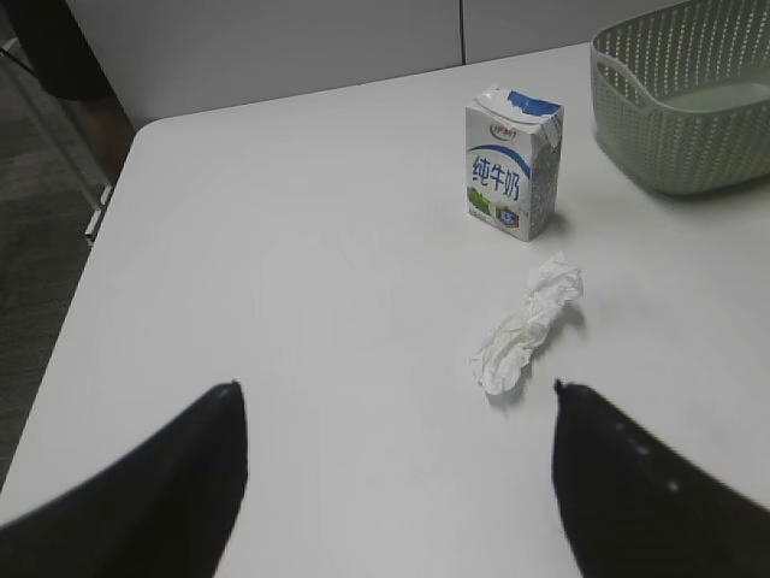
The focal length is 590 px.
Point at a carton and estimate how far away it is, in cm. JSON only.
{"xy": [514, 170], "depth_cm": 42.7}
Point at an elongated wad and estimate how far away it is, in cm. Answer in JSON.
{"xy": [527, 326], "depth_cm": 38.8}
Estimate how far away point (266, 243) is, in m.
0.514
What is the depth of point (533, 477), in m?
0.339
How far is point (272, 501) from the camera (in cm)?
35.4
